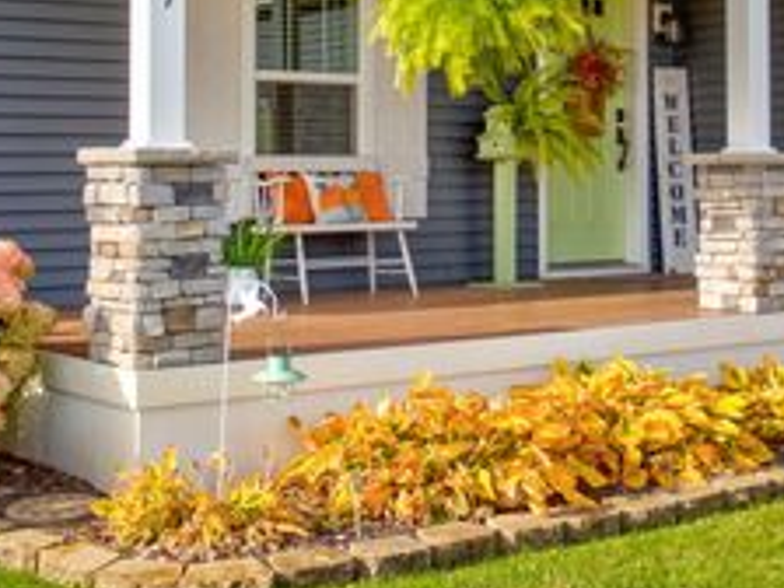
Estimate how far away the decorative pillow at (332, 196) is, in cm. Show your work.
Edges: (306, 176), (365, 220)
Actual size ≈ 37.1 cm
Size in the image = √((365 - 306)² + (220 - 176)²) = 74 px
Focal length ≈ 1430 px
Depth = focal length · actual size / size in the image = 1430 · 37.1 / 74 = 716.9 cm
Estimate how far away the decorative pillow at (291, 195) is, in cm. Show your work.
Edges: (291, 172), (291, 225)
Actual size ≈ 25.9 cm
Size in the image = 225 - 172 = 53 px
Depth = focal length · actual size / size in the image = 1430 · 25.9 / 53 = 698.8 cm
